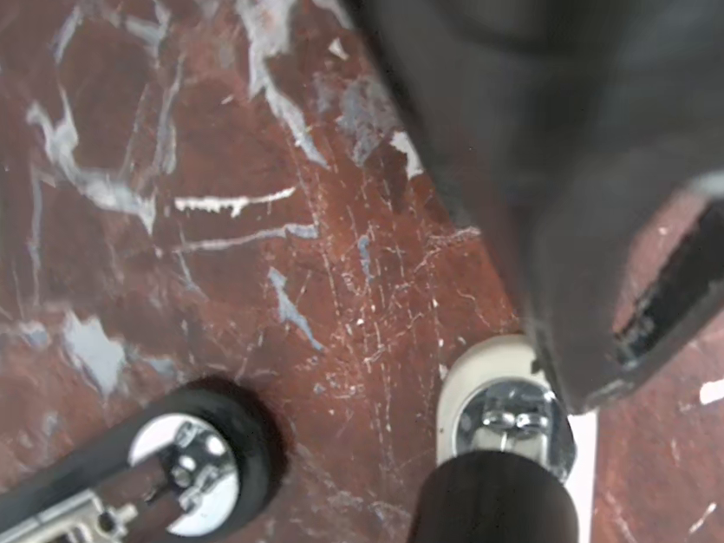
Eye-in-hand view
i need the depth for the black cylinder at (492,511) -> 82 millimeters
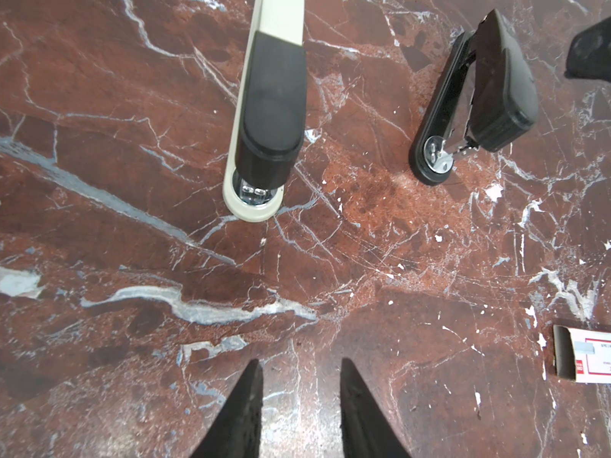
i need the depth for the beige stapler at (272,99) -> 105 millimeters
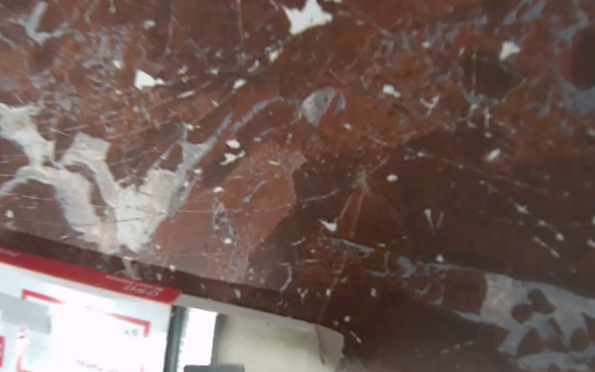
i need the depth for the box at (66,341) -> 126 millimeters
